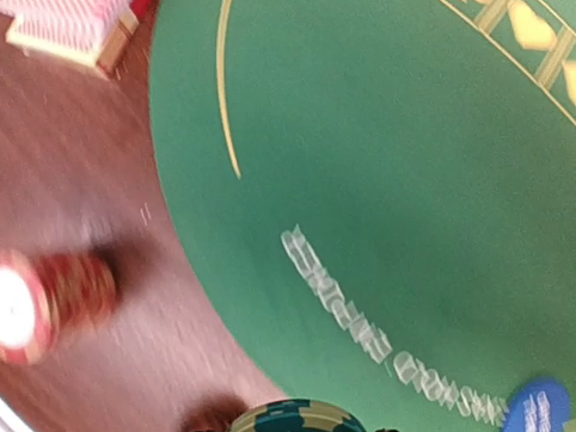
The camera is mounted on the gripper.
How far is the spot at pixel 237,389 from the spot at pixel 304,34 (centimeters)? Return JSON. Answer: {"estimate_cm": 17.7}
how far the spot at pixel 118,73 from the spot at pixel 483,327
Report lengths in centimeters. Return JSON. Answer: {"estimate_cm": 22.6}
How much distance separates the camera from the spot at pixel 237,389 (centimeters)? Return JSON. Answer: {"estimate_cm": 18.3}
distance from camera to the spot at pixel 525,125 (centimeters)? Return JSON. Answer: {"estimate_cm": 18.7}
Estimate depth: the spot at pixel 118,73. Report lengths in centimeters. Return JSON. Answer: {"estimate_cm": 18.7}
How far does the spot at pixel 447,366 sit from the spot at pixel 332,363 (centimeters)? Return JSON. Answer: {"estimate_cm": 5.9}
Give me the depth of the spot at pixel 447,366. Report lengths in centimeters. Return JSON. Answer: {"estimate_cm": 18.3}
